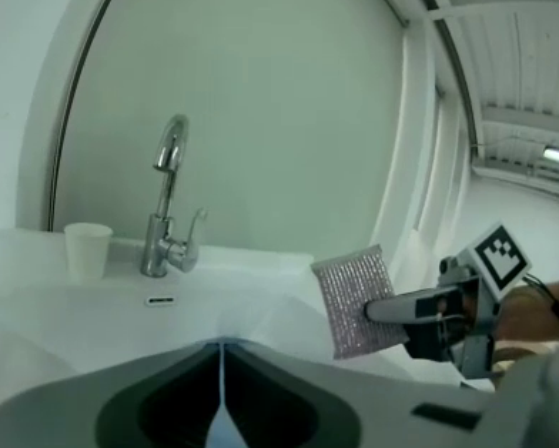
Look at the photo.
(1) Depth estimate for the spot at pixel (156, 149), please. Answer in inches.
Solution: Looks like 17.9 in.
(2) Which is at less depth: the spot at pixel (295, 82) or the spot at pixel (170, 151)?
Solution: The spot at pixel (170, 151) is nearer the lens.
(3) Check the photo: how much farther is the spot at pixel (280, 150) than the spot at pixel (214, 237) in inches?
Solution: The spot at pixel (280, 150) sits 3.9 in further back.
(4) how far apart the spot at pixel (395, 311) and the spot at pixel (170, 151)
Answer in inches.
Solution: Roughly 11.5 in.
